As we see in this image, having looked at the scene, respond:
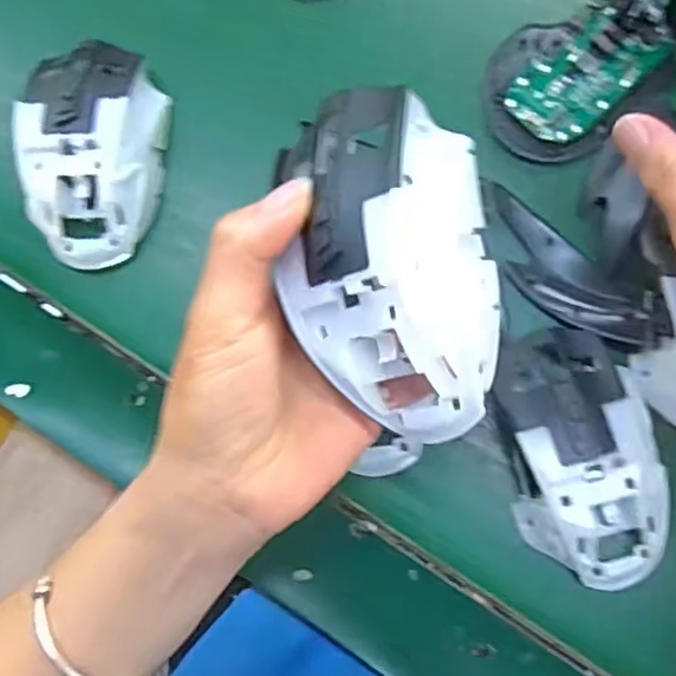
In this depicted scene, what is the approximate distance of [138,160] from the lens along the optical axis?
14.54 inches

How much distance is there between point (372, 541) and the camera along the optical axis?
338mm

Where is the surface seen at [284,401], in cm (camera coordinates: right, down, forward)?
(-1.8, 2.2, 25.8)

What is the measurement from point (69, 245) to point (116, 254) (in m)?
0.02

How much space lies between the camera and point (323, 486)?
0.27m

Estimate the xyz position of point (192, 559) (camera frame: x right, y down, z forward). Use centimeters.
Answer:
(-5.1, 7.8, 26.3)

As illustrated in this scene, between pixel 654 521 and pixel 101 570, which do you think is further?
pixel 654 521

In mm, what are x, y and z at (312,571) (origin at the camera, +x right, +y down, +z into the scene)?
(-11, 108, 343)

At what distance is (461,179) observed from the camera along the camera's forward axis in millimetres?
229

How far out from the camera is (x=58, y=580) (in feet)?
0.93

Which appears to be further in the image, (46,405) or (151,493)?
(46,405)

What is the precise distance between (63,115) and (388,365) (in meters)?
0.22

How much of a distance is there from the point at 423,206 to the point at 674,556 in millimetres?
231

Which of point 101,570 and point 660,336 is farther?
point 660,336

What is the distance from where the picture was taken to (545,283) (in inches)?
13.92

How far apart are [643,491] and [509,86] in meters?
0.21

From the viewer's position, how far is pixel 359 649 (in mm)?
340

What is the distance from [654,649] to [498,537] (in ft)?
0.29

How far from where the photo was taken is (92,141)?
36.1cm

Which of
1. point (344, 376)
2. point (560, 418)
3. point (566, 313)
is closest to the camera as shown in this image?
point (344, 376)

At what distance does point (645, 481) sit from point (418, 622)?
119 mm

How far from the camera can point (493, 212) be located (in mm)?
358

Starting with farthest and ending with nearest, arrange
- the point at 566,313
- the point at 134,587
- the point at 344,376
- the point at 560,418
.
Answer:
the point at 566,313 > the point at 560,418 > the point at 134,587 > the point at 344,376
